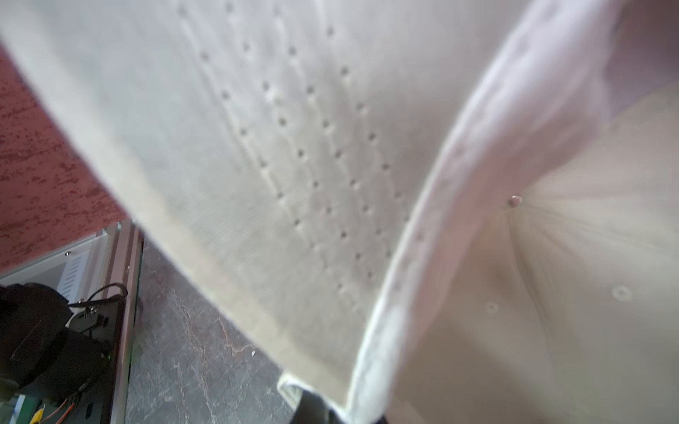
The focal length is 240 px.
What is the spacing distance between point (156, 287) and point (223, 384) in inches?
8.29

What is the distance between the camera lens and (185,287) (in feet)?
1.250

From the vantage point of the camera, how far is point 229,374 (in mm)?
286

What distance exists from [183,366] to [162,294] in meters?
0.129

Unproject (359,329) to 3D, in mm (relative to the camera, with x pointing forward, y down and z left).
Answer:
(97, 46, -10)

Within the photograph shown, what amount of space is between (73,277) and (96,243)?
0.074 meters

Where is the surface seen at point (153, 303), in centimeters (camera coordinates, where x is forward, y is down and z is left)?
(37.2, 14.0, 28.4)

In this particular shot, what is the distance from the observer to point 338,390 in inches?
3.06

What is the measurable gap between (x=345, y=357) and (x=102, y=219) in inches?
25.69

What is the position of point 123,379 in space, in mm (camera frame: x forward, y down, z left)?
(302, 204, 269)

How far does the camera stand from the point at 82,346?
0.291 m

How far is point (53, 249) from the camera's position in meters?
0.494

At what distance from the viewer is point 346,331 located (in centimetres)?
9.7

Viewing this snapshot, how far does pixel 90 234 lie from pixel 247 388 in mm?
503

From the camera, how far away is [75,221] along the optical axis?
19.08 inches

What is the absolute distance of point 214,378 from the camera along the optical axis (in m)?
0.285

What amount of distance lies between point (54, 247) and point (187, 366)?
0.457 meters

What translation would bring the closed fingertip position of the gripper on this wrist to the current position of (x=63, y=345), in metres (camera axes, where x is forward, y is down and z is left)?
(0.173, 0.095, 0.308)

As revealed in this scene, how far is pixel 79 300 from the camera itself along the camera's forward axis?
39.2cm
